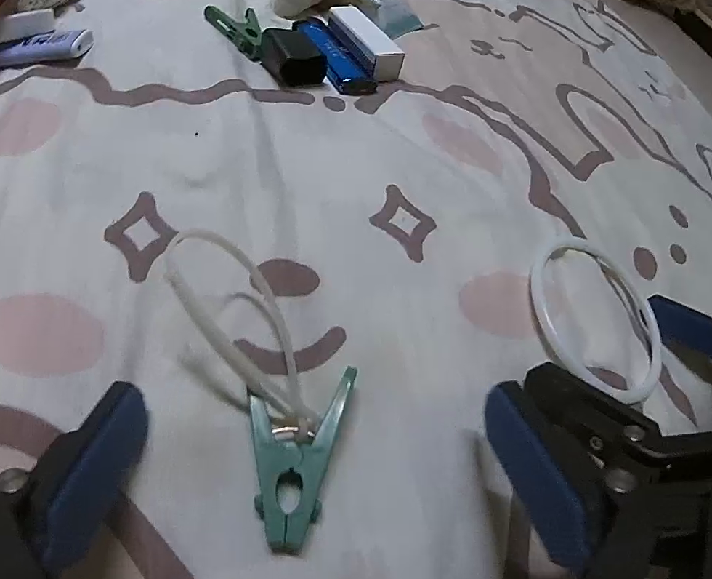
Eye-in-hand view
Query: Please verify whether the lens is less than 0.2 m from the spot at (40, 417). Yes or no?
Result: yes
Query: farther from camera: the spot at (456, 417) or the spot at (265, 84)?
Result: spot at (265, 84)
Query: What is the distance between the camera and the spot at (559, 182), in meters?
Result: 0.228
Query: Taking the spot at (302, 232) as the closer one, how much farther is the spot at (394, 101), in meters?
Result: 0.068
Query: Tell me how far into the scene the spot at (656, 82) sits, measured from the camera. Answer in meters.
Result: 0.428
